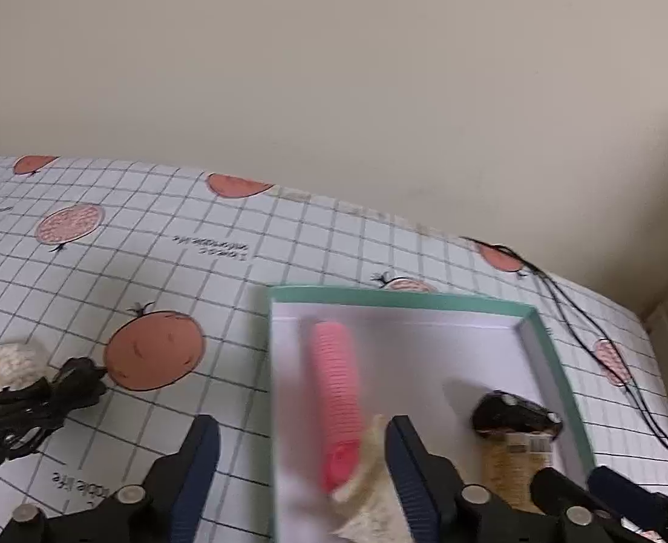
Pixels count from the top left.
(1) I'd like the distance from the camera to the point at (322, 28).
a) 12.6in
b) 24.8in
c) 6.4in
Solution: a
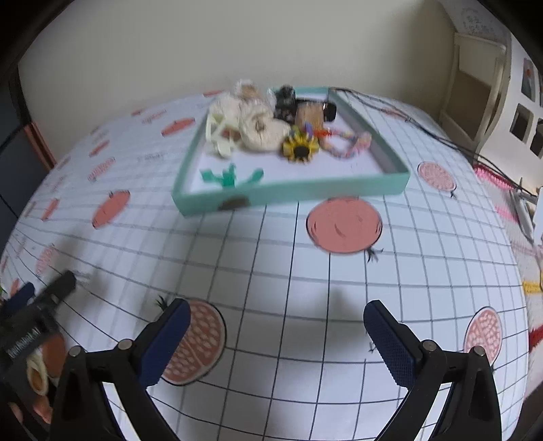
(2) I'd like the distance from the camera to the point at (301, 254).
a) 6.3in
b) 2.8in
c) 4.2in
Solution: a
